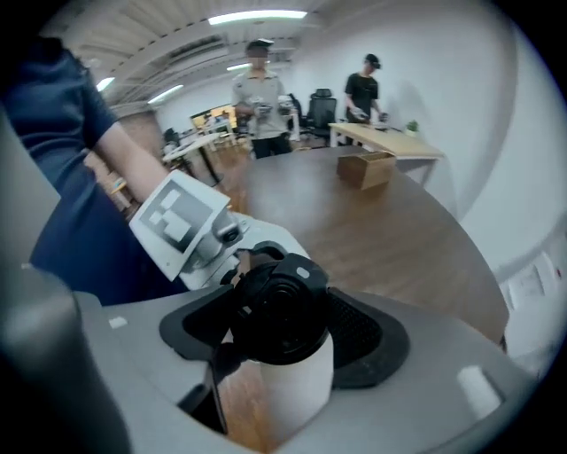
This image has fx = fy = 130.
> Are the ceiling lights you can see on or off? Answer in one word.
On
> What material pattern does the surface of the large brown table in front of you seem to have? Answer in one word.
Woodgrain
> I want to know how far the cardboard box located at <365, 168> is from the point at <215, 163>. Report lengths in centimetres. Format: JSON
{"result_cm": 304.2}
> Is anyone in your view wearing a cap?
Yes, the people standing in the background are wearing caps.
